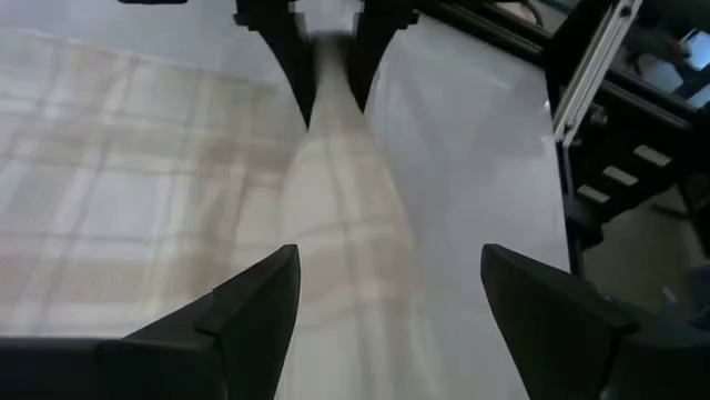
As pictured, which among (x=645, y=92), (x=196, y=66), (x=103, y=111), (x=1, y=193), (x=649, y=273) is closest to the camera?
(x=1, y=193)

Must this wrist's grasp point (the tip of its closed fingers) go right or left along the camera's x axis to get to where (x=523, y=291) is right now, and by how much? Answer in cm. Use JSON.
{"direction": "right", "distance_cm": 2.9}

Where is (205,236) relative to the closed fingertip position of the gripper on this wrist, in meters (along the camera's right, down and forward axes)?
(-0.088, -0.003, 0.074)

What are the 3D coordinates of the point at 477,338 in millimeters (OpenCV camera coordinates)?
(67, 75, 200)

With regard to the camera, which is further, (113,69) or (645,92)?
(645,92)

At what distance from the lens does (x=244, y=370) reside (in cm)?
6.7

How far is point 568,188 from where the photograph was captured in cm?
31.2

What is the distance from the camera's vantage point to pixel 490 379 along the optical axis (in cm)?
18.9

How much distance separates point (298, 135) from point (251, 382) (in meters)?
0.190

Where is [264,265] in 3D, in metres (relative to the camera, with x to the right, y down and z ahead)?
(-0.023, 0.015, 0.089)

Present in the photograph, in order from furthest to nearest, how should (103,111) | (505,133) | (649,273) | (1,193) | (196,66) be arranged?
(649,273) → (505,133) → (196,66) → (103,111) → (1,193)

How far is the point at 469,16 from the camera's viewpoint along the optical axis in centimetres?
39.9

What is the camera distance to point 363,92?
20.2 cm

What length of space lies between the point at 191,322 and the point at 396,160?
0.210 meters

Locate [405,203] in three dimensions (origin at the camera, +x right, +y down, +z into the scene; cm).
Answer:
(3.1, 0.0, 23.8)

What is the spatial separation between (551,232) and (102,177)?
29.1 centimetres

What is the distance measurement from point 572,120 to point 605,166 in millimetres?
167

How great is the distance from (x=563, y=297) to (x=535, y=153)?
0.921 feet

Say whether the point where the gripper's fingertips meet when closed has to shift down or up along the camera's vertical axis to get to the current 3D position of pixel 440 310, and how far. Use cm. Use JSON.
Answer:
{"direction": "down", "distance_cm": 4.1}

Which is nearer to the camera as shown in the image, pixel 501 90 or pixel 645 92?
pixel 501 90

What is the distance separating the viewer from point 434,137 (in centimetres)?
28.6

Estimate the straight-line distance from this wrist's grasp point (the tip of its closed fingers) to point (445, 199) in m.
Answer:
0.153

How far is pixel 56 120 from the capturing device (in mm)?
192

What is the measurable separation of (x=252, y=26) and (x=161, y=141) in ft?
0.284

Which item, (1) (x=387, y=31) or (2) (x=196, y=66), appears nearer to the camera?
(1) (x=387, y=31)

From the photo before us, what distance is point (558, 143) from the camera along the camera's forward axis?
0.351 meters

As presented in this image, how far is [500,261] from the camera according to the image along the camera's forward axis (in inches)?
3.75
